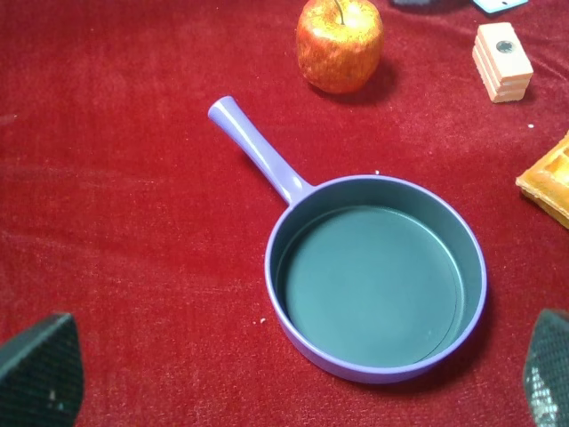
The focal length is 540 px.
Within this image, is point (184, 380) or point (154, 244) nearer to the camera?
point (184, 380)

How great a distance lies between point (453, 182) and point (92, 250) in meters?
0.285

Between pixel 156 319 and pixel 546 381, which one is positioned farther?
pixel 156 319

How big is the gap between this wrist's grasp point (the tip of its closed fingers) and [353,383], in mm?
245

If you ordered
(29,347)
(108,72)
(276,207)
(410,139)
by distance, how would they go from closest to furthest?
(29,347), (276,207), (410,139), (108,72)

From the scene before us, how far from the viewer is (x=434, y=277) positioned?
386 millimetres

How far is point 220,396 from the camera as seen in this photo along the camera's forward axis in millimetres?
350

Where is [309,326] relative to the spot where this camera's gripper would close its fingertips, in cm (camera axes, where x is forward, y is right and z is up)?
(24.4, 1.0, -4.4)

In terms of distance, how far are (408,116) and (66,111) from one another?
30.0cm

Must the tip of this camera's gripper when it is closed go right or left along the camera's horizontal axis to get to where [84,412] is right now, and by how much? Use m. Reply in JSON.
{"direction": "left", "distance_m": 0.044}

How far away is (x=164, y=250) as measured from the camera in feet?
1.332

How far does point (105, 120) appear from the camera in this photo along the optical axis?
0.473 meters

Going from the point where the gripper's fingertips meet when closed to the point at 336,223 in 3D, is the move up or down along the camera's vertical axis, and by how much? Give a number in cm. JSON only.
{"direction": "up", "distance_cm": 2.5}

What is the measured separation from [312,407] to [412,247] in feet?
0.445

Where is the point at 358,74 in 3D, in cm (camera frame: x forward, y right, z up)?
(45.3, 5.8, 11.9)

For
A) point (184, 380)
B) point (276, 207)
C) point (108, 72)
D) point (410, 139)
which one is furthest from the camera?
point (108, 72)

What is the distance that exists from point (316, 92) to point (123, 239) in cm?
21.3

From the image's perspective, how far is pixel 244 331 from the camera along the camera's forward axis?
372 millimetres

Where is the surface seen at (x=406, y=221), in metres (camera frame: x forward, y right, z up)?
(0.410, 0.089, -0.003)

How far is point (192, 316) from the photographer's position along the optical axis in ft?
1.241

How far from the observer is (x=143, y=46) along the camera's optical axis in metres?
0.521

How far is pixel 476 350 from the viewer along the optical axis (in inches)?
14.30

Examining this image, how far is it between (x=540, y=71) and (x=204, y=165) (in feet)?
1.036

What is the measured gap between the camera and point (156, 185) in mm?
437

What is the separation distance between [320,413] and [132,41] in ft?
1.263

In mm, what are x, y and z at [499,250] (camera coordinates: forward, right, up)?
(402, 155, -25)

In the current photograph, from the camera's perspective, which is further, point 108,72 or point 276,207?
point 108,72
